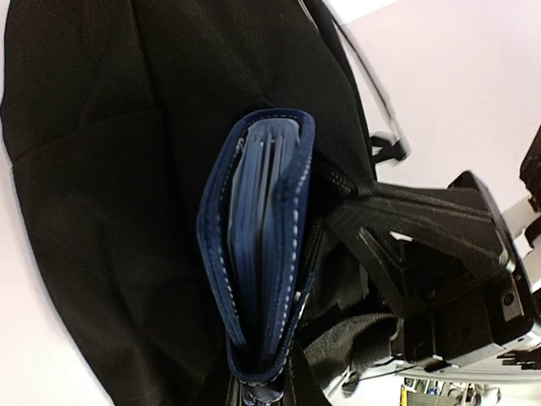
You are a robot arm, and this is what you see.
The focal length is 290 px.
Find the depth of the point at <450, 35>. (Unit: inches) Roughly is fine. 20
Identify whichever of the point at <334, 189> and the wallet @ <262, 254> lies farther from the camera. point at <334, 189>
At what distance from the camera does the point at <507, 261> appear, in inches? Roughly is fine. 4
